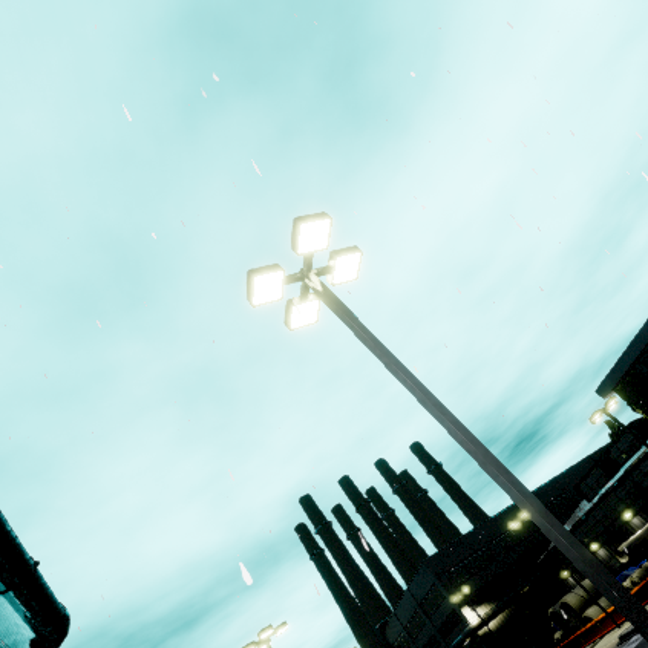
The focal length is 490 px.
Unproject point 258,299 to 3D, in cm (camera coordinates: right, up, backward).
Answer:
(-123, 41, -923)

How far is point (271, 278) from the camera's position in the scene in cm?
911

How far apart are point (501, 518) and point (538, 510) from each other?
2424 inches

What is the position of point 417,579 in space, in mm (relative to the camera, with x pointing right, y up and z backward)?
(11321, -31094, -56715)

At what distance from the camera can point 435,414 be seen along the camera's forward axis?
7.21 metres

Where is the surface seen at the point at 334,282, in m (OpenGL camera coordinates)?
(0.22, 0.79, -10.11)

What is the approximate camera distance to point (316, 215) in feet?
29.5

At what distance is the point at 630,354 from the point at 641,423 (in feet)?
63.2

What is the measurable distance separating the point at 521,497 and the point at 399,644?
7400 centimetres

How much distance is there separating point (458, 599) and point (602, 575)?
179 ft

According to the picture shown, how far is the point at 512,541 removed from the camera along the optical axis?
57.7 meters

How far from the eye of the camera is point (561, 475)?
66303mm

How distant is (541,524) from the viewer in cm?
596

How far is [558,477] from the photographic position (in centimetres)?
6579

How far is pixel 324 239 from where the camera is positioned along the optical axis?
9.25m

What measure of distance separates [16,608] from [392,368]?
20.9 metres

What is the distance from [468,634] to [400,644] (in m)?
21.7

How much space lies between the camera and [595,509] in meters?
44.7
